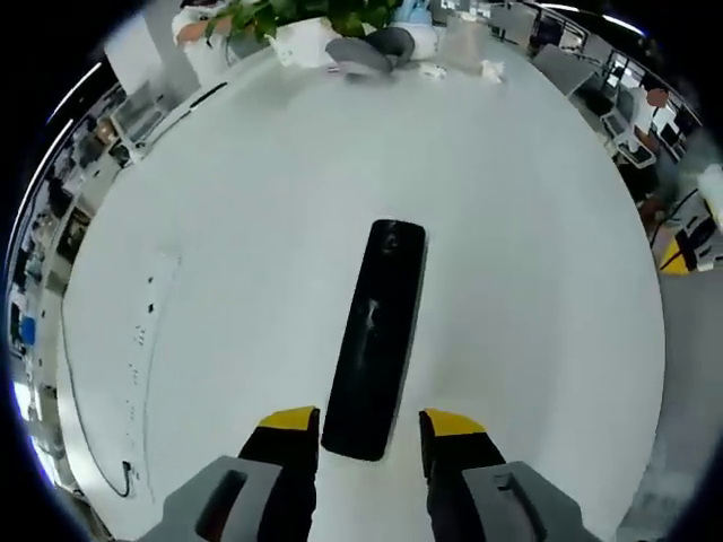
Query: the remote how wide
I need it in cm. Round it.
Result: 4 cm.
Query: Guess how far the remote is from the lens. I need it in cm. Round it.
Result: 14 cm.
